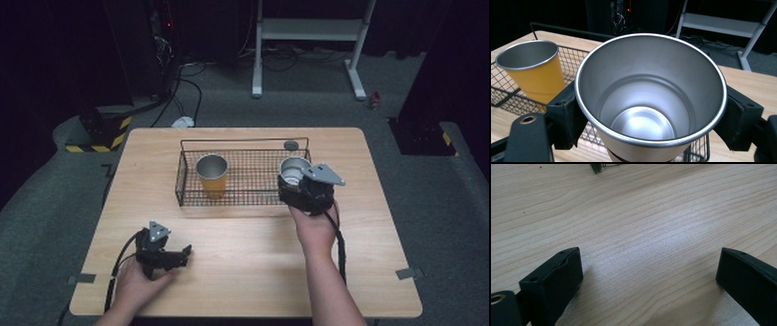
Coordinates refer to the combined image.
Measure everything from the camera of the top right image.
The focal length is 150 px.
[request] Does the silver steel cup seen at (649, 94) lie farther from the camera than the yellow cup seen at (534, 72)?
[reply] No.
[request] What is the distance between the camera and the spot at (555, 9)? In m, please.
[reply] Approx. 1.267 m.
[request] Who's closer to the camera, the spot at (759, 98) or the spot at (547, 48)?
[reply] The spot at (547, 48).
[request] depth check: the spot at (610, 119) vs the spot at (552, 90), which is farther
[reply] The spot at (552, 90).
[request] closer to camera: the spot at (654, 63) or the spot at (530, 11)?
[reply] The spot at (654, 63).
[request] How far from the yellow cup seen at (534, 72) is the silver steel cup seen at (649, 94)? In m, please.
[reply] Approx. 0.181 m.
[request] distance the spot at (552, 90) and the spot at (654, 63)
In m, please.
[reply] Approx. 0.214 m.
